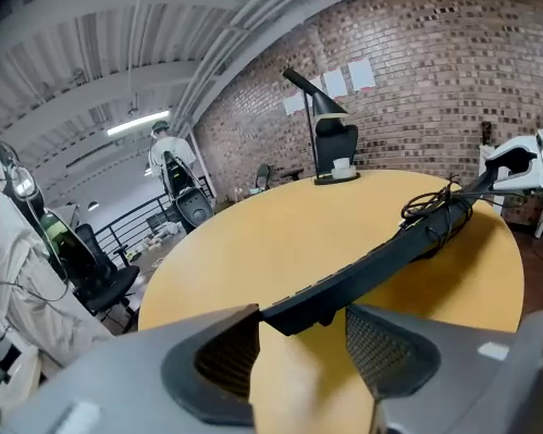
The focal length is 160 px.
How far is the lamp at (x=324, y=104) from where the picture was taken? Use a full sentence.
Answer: The range from the camera to the lamp at (x=324, y=104) is 0.567 m.
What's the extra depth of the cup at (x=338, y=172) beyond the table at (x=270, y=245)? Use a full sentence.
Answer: How much farther the cup at (x=338, y=172) is than the table at (x=270, y=245) from the camera: 0.292 m.
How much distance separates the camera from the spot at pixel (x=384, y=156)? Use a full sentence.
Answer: The distance between the lens and the spot at pixel (x=384, y=156) is 1.368 m.
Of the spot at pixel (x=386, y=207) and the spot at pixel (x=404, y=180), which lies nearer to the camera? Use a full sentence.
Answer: Between the spot at pixel (x=386, y=207) and the spot at pixel (x=404, y=180), the lens is nearest to the spot at pixel (x=386, y=207).
